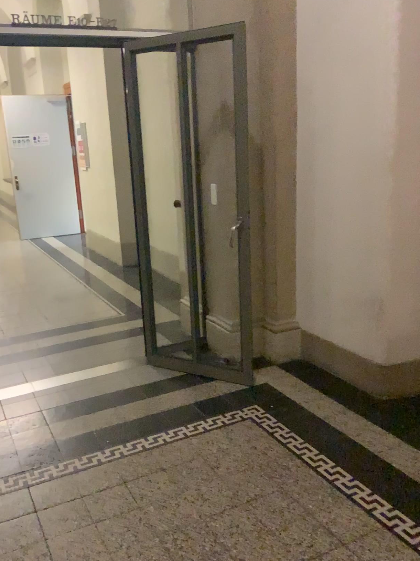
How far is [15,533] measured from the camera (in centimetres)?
221

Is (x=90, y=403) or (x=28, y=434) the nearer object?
(x=28, y=434)

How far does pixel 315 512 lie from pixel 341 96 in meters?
2.20

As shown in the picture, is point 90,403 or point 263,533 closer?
point 263,533

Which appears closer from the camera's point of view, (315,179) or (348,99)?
(348,99)

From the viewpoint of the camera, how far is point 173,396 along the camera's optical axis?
3.37 metres

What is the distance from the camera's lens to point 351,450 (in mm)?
2715

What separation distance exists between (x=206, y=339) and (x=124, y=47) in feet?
6.81

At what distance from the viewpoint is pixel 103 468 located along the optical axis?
8.66ft

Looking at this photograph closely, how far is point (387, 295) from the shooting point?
3123mm

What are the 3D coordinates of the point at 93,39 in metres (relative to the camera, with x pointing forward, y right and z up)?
(3.33, -0.71, 1.47)

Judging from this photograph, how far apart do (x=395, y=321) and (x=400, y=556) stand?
1.41m

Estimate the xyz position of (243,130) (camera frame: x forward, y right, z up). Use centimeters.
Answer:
(308, 19, 84)

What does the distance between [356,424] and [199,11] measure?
2.67 m

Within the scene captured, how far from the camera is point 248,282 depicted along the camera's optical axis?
3.31 meters

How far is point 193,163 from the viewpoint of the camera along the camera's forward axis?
3.89 metres

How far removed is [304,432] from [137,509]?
100 cm

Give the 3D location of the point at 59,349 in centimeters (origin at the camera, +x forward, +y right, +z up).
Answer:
(417, -115, -53)

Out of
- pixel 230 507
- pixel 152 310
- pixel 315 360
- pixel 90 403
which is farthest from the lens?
pixel 152 310

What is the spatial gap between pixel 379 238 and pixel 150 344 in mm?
1777

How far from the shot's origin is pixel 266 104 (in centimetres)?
354

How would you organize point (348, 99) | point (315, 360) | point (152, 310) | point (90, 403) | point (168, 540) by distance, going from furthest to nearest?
point (152, 310)
point (315, 360)
point (90, 403)
point (348, 99)
point (168, 540)

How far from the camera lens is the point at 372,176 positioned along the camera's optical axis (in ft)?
9.93
